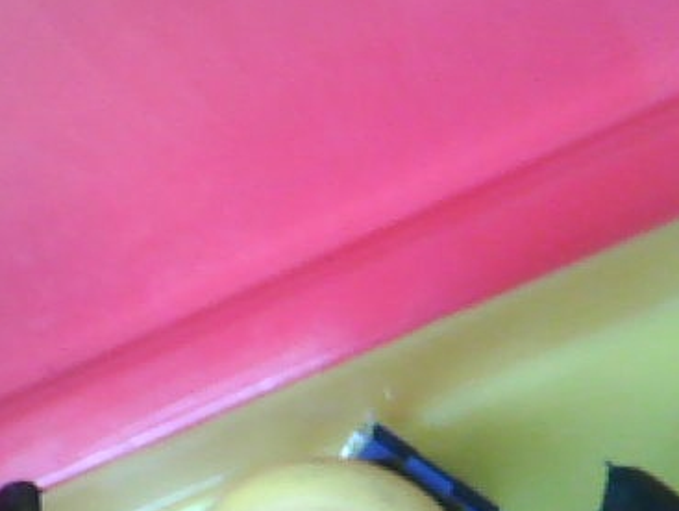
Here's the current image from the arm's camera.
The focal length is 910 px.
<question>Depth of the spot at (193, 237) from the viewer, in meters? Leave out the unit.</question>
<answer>0.190</answer>
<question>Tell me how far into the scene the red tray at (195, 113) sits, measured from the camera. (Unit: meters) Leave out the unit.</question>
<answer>0.196</answer>
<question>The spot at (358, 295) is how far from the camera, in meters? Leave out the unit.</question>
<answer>0.151</answer>
